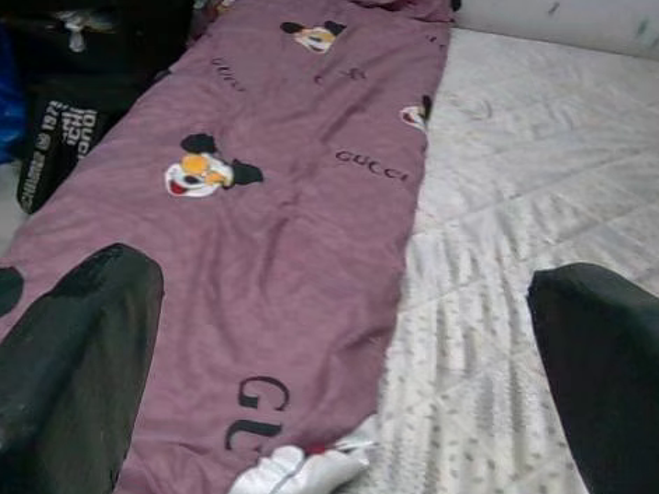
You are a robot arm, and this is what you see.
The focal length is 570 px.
Camera-to-spot at (398,253) range, in m?
0.617

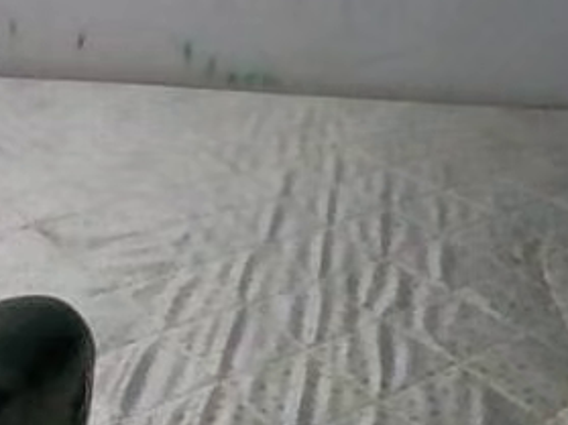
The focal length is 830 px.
Camera-to-spot at (446,131) range, in m?
1.254

